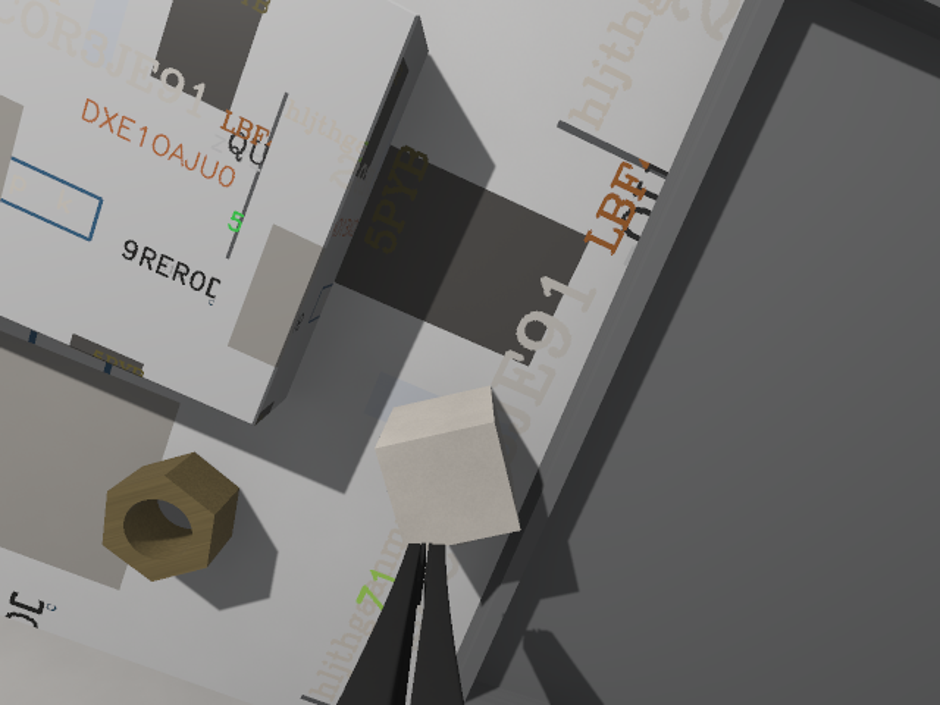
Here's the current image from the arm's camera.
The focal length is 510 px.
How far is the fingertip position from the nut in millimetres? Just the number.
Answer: 120
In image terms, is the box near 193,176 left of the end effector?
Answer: yes
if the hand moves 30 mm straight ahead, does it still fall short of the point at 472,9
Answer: yes
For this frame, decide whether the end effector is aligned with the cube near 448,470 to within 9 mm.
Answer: no
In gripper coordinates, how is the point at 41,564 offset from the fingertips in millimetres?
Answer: left 165, down 44, forward 54
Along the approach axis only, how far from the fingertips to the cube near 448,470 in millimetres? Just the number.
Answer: 16
